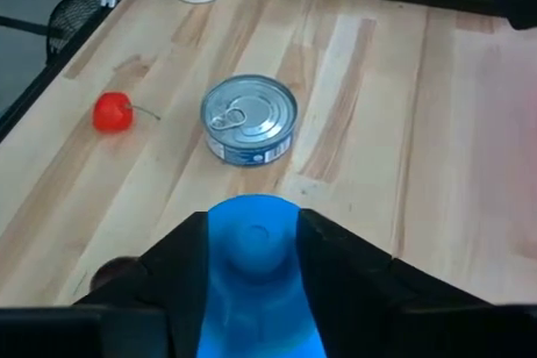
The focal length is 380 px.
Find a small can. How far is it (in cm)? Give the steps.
Pixel: (248, 106)
Edges: (202, 120), (295, 120)
Span in the image = 295 - 202 = 93 px
True span ≈ 8.1 cm
Distance = focal length × true span / span in the image = 380 × 8.1 / 93 = 33.1 cm
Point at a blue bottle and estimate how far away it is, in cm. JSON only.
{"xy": [262, 343], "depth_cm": 10.0}
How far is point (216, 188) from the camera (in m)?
0.329
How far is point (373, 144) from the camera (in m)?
0.346
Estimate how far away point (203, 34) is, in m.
0.446
